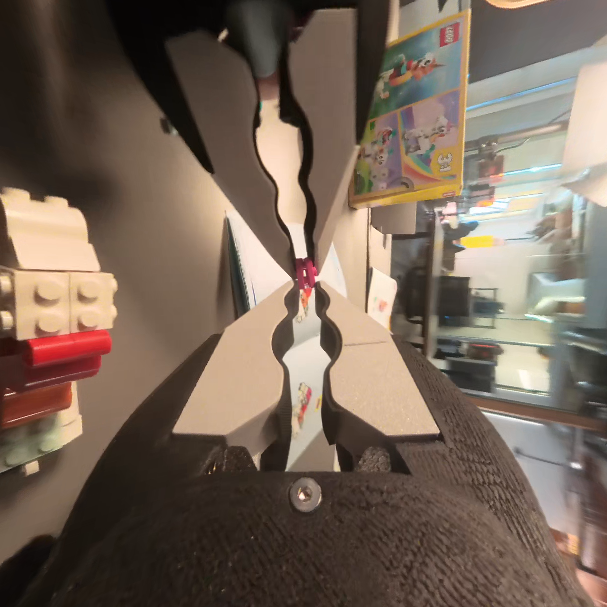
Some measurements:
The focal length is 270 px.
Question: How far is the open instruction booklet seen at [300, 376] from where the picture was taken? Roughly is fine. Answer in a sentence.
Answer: It's roughly 280 millimeters from the lens.

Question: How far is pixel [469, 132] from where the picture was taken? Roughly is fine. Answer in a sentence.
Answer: It's roughly 4319 millimeters from the lens.

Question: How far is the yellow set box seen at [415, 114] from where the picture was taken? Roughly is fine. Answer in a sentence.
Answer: It's roughly 338 millimeters from the lens.

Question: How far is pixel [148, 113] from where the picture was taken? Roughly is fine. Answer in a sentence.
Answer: It's roughly 149 millimeters from the lens.

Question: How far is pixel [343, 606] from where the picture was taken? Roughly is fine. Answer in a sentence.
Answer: It's roughly 37 millimeters from the lens.

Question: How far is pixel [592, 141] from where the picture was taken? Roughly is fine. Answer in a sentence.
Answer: It's roughly 517 millimeters from the lens.

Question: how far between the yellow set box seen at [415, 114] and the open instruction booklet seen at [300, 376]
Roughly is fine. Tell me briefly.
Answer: Around 346 millimeters.

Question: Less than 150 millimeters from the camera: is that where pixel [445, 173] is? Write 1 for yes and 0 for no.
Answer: 0

